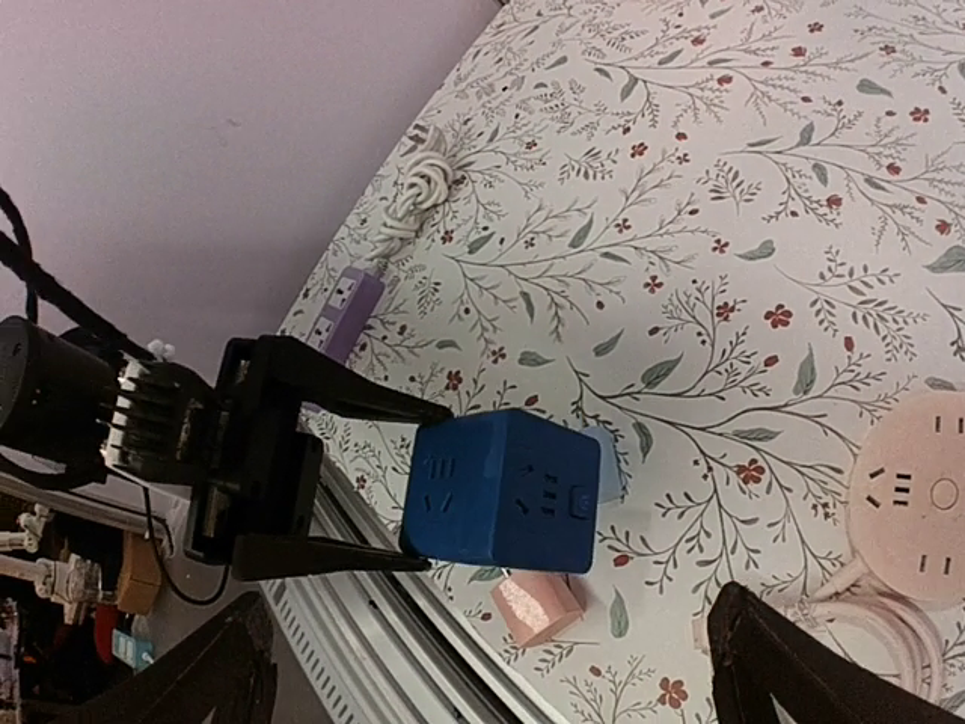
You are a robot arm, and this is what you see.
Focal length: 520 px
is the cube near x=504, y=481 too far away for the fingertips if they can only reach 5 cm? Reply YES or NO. YES.
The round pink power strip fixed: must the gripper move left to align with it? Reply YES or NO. NO.
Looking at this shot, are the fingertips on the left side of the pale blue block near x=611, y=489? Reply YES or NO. YES.
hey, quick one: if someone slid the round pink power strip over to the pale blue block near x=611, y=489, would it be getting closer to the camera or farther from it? Farther.
